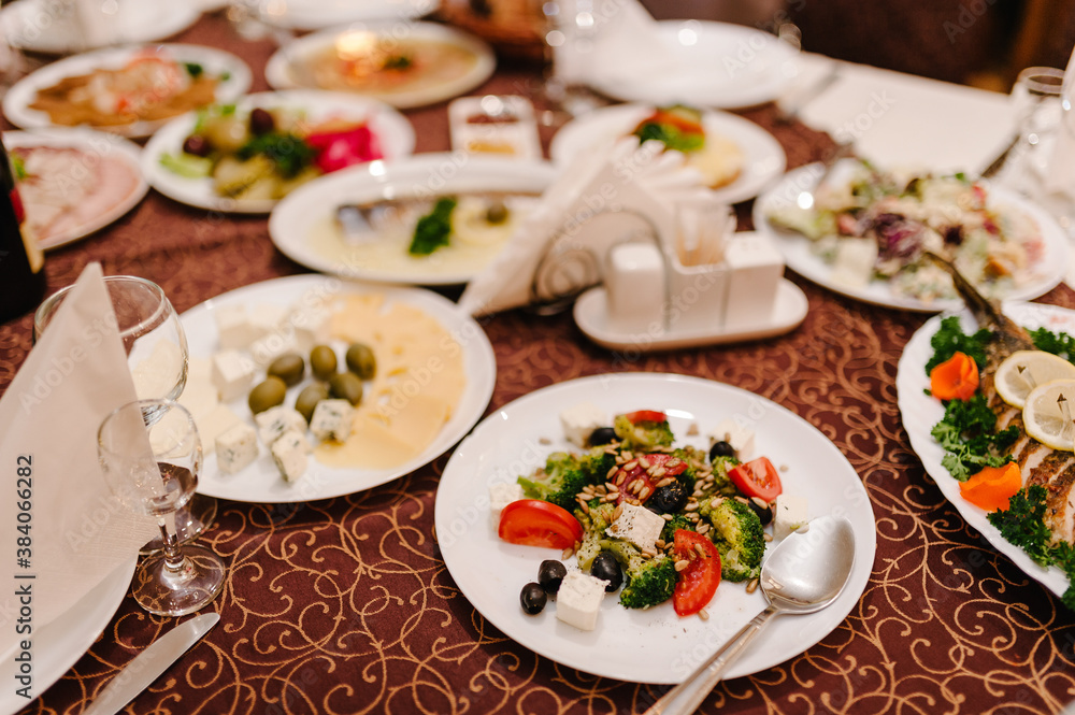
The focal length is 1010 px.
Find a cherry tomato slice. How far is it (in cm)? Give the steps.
Pixel: (696, 572)
Edges: (693, 613), (697, 532)
Span in pixels = sqrt((697 - 693)^2 + (613 - 532)^2) = 81 px
Actual span: about 4.4 cm
Distance from the camera = focal length * actual span / span in pixels = 1010 * 4.4 / 81 = 54.9 cm
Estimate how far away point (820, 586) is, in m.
0.547
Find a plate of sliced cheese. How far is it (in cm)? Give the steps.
Pixel: (329, 385)
Edges: (181, 402), (495, 363)
Span in pixels = sqrt((495 - 181)^2 + (402 - 363)^2) = 316 px
Actual span: about 21.8 cm
Distance from the camera = focal length * actual span / span in pixels = 1010 * 21.8 / 316 = 69.7 cm
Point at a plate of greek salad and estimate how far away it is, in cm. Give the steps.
Pixel: (642, 522)
Edges: (435, 525), (871, 518)
Span in pixels = sqrt((871 - 435)^2 + (525 - 518)^2) = 436 px
Actual span: about 25.0 cm
Distance from the camera = focal length * actual span / span in pixels = 1010 * 25.0 / 436 = 57.9 cm
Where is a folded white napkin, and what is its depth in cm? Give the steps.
Pixel: (586, 225)
Edges: (466, 311), (683, 156)
Span in pixels = sqrt((683 - 466)^2 + (311 - 156)^2) = 267 px
Actual span: about 20.0 cm
Distance from the camera = focal length * actual span / span in pixels = 1010 * 20.0 / 267 = 75.7 cm
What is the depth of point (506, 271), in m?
0.753
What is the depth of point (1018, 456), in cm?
59.3
